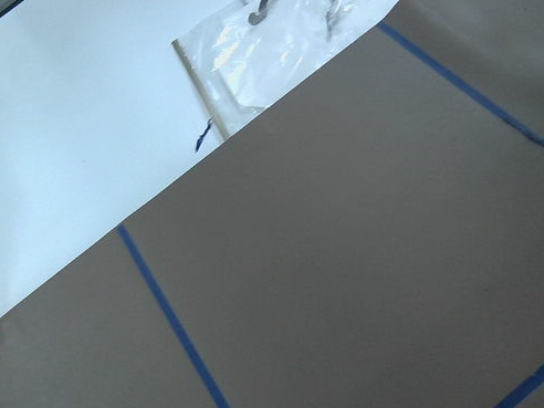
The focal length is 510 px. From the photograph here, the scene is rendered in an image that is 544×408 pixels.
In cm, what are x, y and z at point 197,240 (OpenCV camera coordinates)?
(-8.4, 4.1, 58.2)

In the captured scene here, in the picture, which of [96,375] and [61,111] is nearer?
[96,375]

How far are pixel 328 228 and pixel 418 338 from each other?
0.141 m

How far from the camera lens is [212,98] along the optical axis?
2.605ft

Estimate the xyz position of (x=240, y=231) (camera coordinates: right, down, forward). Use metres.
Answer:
(-0.035, 0.031, 0.572)

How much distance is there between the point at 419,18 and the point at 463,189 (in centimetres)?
23.5

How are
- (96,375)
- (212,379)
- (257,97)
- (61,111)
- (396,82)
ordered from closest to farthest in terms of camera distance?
(212,379)
(96,375)
(396,82)
(257,97)
(61,111)

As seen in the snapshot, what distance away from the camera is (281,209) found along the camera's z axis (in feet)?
1.868

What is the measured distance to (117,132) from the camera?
82.6 centimetres

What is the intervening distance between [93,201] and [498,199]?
56.4 centimetres

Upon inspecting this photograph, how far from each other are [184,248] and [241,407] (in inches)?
7.24

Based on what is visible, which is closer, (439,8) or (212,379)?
(212,379)

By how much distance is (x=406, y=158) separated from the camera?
1.816 feet

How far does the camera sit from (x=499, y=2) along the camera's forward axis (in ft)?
1.979

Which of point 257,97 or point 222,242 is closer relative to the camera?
point 222,242

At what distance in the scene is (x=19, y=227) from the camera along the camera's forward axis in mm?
799

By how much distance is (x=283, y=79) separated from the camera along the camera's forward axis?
0.772m

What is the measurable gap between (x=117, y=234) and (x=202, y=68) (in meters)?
0.342

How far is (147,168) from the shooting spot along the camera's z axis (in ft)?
2.553

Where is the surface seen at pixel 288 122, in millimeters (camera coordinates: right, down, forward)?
(19, -98, 616)

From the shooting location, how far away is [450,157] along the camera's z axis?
54.0 centimetres

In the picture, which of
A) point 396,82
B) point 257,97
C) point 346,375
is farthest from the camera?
point 257,97

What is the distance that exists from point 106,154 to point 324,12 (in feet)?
1.346
